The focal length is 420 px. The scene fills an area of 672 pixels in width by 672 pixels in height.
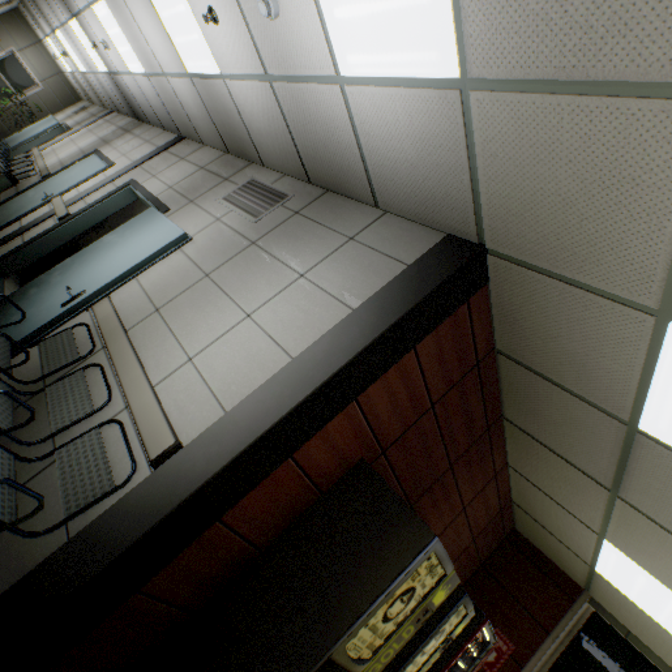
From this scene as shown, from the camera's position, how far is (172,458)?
2.27 metres

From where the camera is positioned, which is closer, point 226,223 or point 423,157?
point 423,157

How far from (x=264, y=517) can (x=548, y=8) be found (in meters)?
2.79

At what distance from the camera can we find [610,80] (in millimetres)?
1445

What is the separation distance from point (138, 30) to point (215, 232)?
333 centimetres

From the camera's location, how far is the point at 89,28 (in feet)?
22.6

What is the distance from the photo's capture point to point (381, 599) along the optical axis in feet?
7.33

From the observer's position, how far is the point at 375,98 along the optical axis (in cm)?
245

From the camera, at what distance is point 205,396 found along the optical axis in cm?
254

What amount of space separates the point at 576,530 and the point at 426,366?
9.67 ft

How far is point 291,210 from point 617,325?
267 centimetres

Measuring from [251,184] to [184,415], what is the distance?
9.44 ft

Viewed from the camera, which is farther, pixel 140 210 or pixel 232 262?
pixel 140 210

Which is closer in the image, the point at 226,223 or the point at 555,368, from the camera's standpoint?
the point at 555,368

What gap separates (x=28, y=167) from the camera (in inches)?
347

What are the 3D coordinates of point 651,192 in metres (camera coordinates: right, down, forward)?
(1.22, -0.56, 1.60)

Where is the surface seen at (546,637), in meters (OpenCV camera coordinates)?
(2.48, 3.55, 5.30)

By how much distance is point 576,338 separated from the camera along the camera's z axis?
2497 millimetres

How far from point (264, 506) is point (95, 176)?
22.0 ft

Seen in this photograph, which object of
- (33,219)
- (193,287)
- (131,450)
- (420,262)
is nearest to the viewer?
(131,450)

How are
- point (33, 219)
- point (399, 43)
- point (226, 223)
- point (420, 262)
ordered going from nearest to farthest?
point (399, 43) < point (420, 262) < point (226, 223) < point (33, 219)

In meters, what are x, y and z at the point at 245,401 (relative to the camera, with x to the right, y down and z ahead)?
(-0.51, 0.36, 2.37)

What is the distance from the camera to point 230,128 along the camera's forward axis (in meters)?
4.68
